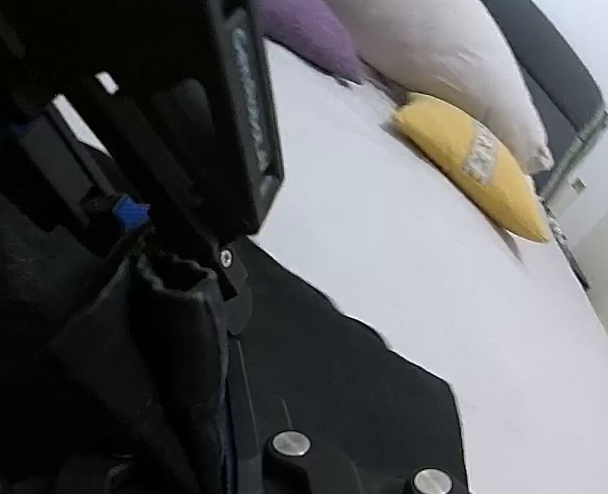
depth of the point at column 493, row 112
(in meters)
Somewhere near 1.278 m.

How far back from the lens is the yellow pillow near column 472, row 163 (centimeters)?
Estimated at 94.9 cm.

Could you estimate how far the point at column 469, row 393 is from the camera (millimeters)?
389 mm.

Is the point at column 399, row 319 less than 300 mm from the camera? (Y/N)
N

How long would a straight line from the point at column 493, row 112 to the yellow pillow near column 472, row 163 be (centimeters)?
Roughly 45.0 cm.

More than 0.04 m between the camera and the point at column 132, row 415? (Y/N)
Y

